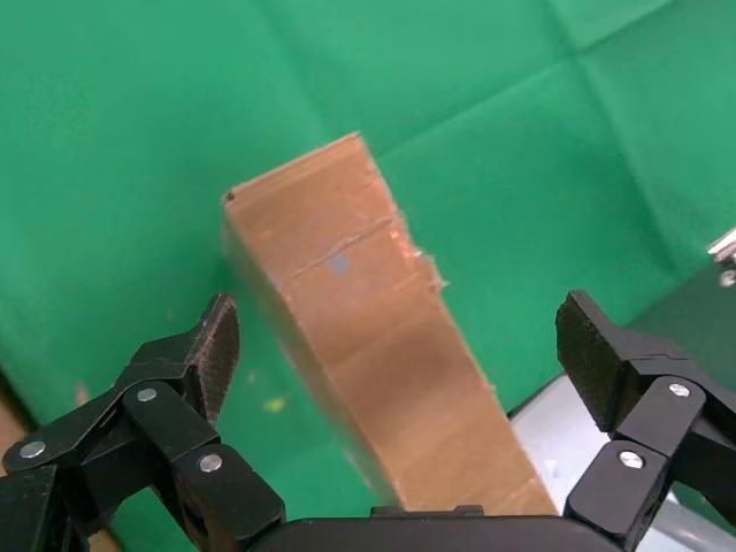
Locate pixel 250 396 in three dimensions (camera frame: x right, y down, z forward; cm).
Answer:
(-10.0, 10.2, 42.1)

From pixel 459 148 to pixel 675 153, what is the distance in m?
0.266

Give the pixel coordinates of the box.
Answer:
[372, 332]

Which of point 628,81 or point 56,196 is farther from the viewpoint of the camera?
point 628,81

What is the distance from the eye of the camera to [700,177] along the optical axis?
561 millimetres

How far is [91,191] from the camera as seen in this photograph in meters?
0.387

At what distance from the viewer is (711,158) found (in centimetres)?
56.7

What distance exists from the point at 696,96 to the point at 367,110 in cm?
38.9

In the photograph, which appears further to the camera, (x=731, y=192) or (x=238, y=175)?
(x=731, y=192)

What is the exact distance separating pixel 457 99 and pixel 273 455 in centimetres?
36.3

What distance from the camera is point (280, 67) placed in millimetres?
426

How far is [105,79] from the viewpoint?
387 mm

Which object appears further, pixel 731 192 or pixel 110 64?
pixel 731 192

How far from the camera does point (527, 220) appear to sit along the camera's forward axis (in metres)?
0.492

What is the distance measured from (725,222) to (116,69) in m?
0.640

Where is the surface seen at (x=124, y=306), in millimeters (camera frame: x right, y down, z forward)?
(-195, 24, 397)

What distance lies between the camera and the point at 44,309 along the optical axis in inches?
14.98

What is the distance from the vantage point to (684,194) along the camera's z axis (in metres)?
0.554
